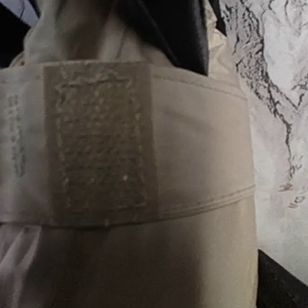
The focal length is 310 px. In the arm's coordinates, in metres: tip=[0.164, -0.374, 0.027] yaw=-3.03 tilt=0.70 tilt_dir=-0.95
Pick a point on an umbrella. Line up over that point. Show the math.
Umbrella: pixel (121, 254)
Where the gripper would land: (141, 256)
Error right in the picture ≈ 0.018 m (measured parallel to the ground, though from here the point appears left of the landing spot)
Error up in the picture ≈ 0.019 m
Picture right, in the arm's axes = (cos(yaw), sin(yaw)) = (cos(-3.03), sin(-3.03)) = (-0.994, -0.111)
Picture up, in the arm's axes = (-sin(yaw), cos(yaw)) = (0.111, -0.994)
Move = error right · picture right + error up · picture up = 0.018 · (-0.994, -0.111) + 0.019 · (0.111, -0.994) = (-0.016, -0.021) m
Target = tip + move = (0.164, -0.374) + (-0.016, -0.021) = (0.148, -0.395) m
Distance to move = √((-0.016)² + (-0.021)²) = 0.026 m
Lined up before moving (within 0.02 m)? 0.026 ≥ 0.02, so no
